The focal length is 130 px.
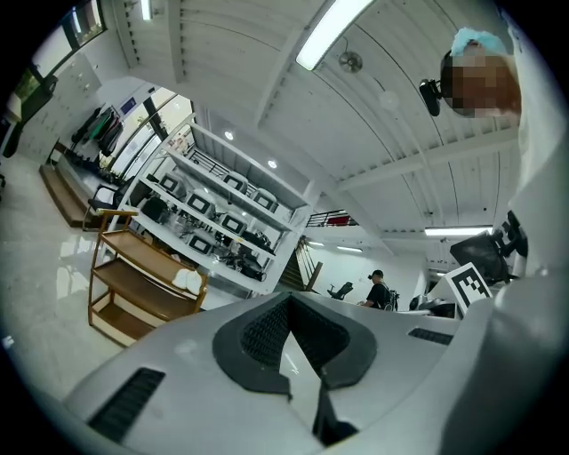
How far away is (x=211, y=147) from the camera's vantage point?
5.032 feet

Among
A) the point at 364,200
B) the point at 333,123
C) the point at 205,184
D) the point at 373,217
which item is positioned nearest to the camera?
the point at 333,123

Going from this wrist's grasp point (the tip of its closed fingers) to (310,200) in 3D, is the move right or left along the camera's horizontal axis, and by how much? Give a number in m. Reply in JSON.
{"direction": "right", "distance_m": 0.385}

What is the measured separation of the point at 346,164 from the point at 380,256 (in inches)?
142.83

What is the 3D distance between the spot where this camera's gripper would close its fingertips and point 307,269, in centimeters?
572.4

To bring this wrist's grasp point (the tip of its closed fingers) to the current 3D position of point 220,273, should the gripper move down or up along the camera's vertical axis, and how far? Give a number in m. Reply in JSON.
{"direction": "down", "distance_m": 0.436}

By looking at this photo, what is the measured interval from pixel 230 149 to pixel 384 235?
154.16 inches

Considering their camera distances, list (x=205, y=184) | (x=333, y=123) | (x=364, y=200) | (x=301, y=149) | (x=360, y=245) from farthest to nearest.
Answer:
1. (x=360, y=245)
2. (x=364, y=200)
3. (x=301, y=149)
4. (x=205, y=184)
5. (x=333, y=123)

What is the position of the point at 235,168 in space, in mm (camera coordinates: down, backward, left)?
(-874, -1839, 791)

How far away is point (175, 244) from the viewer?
113.4 cm

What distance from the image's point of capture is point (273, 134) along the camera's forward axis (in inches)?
81.11

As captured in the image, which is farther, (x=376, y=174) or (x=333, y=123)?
(x=376, y=174)

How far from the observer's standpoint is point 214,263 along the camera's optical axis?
1409 millimetres

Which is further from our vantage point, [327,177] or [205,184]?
[327,177]

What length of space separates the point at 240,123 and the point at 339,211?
193.57 inches

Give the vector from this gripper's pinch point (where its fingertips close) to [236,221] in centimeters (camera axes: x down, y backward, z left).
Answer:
(-11.4, -143.3, 61.9)

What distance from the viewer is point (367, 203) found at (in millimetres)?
2680

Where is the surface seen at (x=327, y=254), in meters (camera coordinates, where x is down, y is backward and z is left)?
(1.294, -6.014, -1.827)

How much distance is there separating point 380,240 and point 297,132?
11.124ft

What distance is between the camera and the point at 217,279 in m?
1.784

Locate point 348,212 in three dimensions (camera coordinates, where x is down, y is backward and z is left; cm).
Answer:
(-32.2, -293.9, -138.1)

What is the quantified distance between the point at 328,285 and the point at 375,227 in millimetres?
3120

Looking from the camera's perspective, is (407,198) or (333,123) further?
(407,198)

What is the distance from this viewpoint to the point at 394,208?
2327mm

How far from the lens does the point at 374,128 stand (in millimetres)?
1288

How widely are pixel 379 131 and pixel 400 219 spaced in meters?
2.110

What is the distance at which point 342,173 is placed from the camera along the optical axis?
2.333 m
